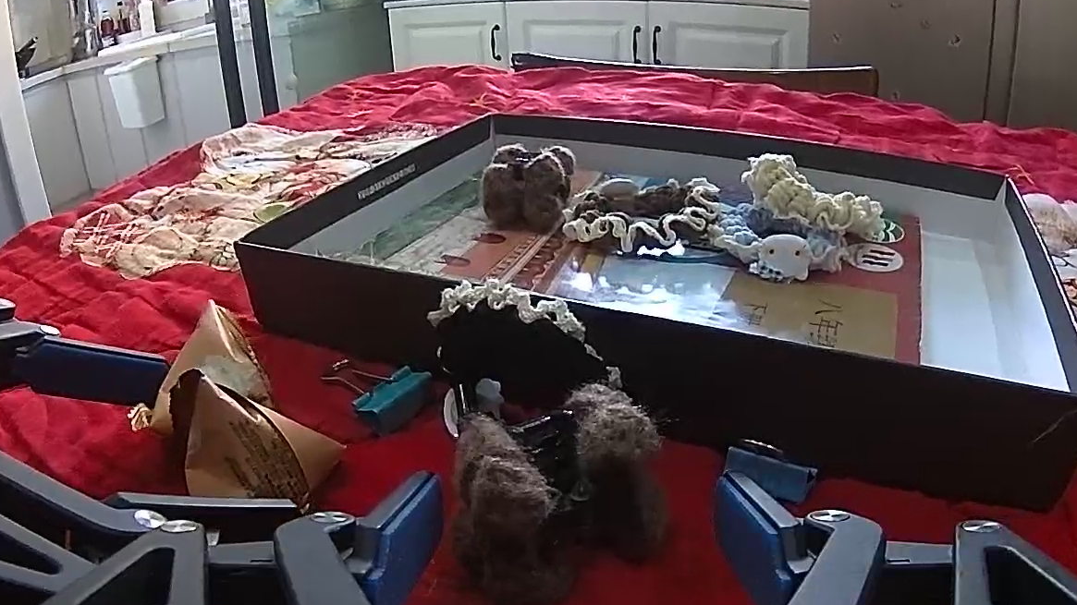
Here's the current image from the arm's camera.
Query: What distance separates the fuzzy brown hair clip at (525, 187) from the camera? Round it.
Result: It's about 13 inches away.
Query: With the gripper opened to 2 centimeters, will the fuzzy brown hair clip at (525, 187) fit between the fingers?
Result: no
